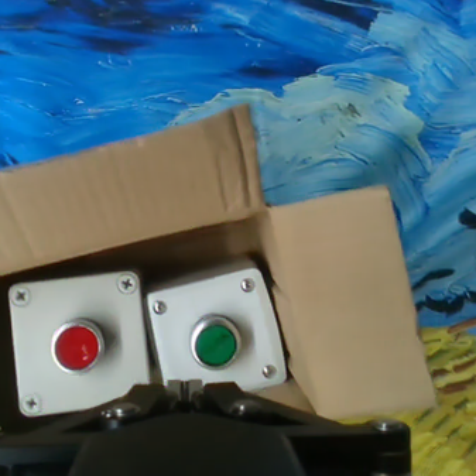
- Explaining to a person looking back at the camera: is the green button at pixel 215,342 on their left or right relative to the red button at pixel 76,348?
- left
- Does nudging the red button at pixel 76,348 on its right side, as the camera sees it, move it farther or closer, relative to the green button at pixel 215,342?
- farther
